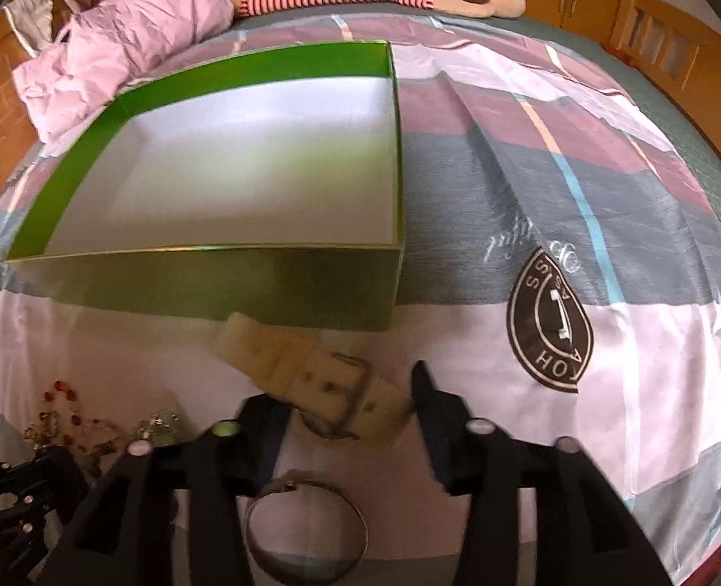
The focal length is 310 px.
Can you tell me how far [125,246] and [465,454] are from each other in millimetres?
248

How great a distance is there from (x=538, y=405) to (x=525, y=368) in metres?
0.02

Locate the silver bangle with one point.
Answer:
(306, 535)

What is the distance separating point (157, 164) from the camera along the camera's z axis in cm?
22.3

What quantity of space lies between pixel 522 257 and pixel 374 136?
0.15m

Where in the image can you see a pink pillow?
[121, 34]

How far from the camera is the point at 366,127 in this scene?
0.741 ft

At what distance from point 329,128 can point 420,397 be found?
21.9cm

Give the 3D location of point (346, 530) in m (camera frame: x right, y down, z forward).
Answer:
(-0.006, 0.108, 0.109)

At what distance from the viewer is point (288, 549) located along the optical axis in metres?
0.10

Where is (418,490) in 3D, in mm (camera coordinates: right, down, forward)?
(27, 90, 117)

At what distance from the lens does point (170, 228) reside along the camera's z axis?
187 millimetres

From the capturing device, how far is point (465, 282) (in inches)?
6.38

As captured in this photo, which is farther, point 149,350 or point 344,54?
point 344,54

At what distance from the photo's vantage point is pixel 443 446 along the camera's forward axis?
7.4cm

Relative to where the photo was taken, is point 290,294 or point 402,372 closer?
point 290,294

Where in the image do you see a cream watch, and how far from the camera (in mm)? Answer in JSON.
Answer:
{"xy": [321, 381], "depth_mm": 96}

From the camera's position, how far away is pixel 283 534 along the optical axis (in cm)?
10.7

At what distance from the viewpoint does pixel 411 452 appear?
12.5 centimetres
